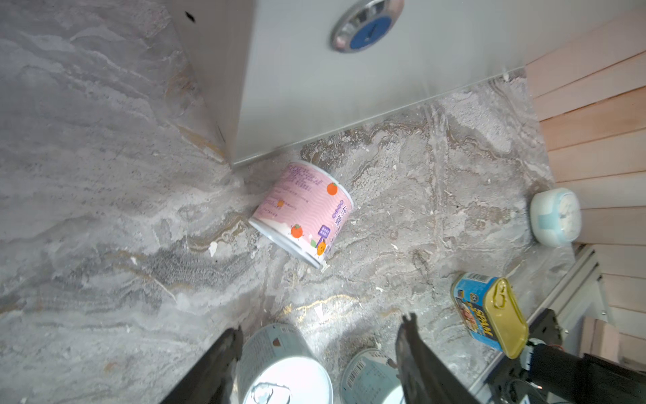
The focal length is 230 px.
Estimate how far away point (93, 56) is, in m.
0.191
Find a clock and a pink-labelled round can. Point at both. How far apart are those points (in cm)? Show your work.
Clock: pixel (555, 208), depth ≈ 38.6 cm
Pink-labelled round can: pixel (301, 215), depth ≈ 17.8 cm
Offset in the image plane ≈ 42.0 cm
Depth offset = 38.6 - 17.8 = 20.8 cm
Distance = sqrt(offset in the image plane^2 + depth offset^2) = sqrt(42.0^2 + 20.8^2) = 46.9 cm
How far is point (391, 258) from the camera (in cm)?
29.6
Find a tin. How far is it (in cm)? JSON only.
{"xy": [371, 384], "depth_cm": 22.5}
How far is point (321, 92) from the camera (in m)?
0.129
